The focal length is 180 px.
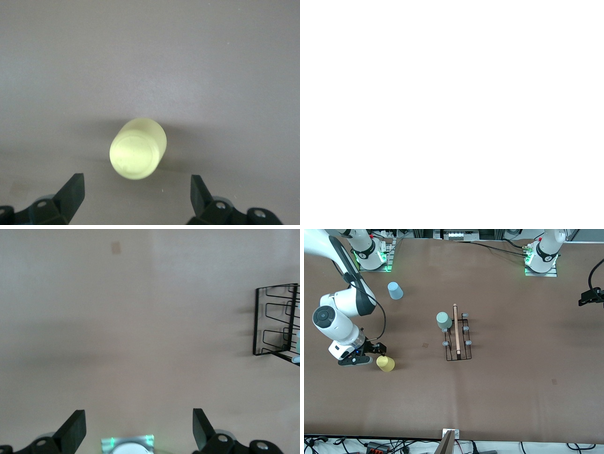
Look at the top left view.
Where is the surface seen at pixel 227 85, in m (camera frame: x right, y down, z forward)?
(0.116, -0.043, 0.274)

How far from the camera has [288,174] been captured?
270mm

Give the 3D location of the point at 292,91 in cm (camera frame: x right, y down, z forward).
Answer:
(21.1, -3.3, 26.8)

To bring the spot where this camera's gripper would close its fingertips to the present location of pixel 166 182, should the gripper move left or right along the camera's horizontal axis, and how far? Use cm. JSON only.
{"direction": "right", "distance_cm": 3.5}

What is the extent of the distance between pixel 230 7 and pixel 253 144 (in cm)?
21.1

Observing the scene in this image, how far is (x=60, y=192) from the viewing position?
0.391ft

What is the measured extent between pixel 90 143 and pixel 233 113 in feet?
0.75

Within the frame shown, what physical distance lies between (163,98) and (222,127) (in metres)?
0.10

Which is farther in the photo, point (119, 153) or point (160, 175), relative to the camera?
point (160, 175)

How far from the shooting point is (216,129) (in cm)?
27.6

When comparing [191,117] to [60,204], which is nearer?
[60,204]

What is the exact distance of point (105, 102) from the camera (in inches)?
11.25

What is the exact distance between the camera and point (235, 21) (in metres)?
0.27

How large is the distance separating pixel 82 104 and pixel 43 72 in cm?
8.4

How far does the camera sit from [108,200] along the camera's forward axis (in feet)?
0.94

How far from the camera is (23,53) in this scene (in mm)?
292

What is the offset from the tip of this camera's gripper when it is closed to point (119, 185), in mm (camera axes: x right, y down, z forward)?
(-40, 54, 122)

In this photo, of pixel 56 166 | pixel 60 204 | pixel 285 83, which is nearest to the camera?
pixel 60 204

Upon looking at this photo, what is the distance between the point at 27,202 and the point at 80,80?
21.9cm

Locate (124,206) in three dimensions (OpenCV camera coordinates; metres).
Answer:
(-0.042, 0.148, 0.286)

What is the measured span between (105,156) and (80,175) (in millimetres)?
144

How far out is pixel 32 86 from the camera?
0.959 feet

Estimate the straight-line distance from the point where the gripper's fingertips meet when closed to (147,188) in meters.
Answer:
0.13

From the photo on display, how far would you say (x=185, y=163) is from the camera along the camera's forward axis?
27.9 centimetres

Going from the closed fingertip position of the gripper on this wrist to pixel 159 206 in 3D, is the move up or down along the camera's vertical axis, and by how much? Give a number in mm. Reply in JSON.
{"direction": "down", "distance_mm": 86}

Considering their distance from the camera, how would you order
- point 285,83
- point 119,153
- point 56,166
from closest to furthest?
point 119,153 → point 285,83 → point 56,166
